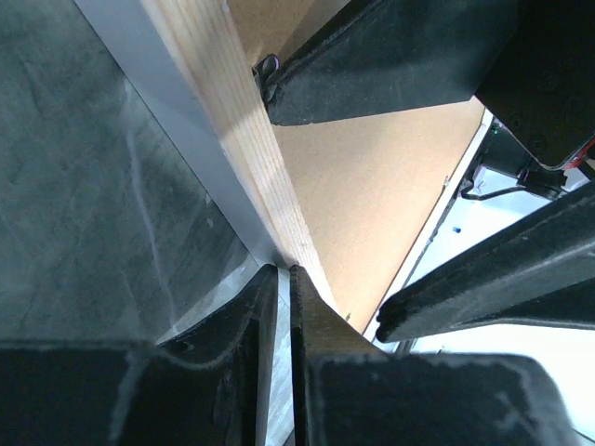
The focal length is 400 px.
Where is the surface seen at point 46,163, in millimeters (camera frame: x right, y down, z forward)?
(-47, -11, 75)

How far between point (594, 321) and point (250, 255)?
0.109 metres

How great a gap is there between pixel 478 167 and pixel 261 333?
0.591 meters

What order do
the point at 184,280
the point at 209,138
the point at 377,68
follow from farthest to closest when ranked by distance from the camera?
the point at 184,280, the point at 377,68, the point at 209,138

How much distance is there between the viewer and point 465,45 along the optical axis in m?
0.116

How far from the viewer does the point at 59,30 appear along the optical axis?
6.7cm

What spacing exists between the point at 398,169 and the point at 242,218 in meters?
0.163

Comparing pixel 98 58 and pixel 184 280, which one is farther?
pixel 184 280

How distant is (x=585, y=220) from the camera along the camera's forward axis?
61 millimetres

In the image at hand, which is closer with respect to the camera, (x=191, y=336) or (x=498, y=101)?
(x=191, y=336)

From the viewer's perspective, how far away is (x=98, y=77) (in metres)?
0.076

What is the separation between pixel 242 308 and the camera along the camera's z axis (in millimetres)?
99

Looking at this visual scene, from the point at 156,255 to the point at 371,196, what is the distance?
154mm

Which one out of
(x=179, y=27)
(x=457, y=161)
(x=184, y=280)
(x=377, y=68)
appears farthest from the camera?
(x=457, y=161)

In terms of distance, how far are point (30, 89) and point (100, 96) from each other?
0.013 meters

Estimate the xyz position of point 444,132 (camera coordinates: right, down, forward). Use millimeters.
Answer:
(120, -74, 325)

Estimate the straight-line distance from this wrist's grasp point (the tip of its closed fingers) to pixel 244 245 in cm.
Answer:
1.7

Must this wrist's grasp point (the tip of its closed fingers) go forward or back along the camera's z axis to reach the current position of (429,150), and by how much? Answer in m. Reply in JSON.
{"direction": "forward", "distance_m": 0.153}

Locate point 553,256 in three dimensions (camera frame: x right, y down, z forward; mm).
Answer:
(41, 5, 63)

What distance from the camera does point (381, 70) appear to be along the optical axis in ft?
0.354

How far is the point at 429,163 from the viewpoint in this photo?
32.7 cm

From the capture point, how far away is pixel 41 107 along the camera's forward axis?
0.229 ft

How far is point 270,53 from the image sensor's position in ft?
0.341

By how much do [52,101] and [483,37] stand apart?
0.371 ft

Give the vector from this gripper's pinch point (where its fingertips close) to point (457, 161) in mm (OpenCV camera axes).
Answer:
(181, -86, 287)

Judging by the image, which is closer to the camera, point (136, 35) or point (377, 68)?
point (136, 35)

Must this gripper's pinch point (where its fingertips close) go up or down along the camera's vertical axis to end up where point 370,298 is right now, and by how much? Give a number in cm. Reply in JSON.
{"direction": "down", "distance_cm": 5.3}
